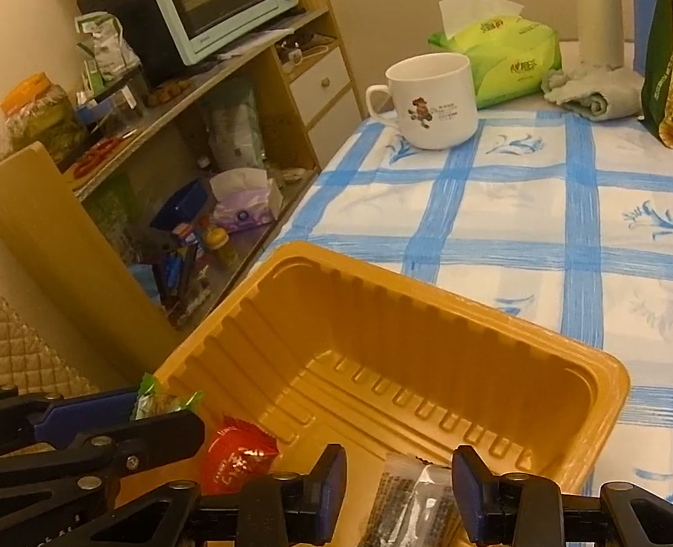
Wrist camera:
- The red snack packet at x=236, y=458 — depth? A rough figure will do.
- 225 mm
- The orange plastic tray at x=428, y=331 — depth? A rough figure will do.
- 228 mm
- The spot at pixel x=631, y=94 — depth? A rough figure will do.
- 389 mm
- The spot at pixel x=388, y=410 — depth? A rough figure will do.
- 257 mm
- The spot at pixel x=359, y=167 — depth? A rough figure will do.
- 475 mm
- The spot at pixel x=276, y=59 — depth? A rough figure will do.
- 979 mm
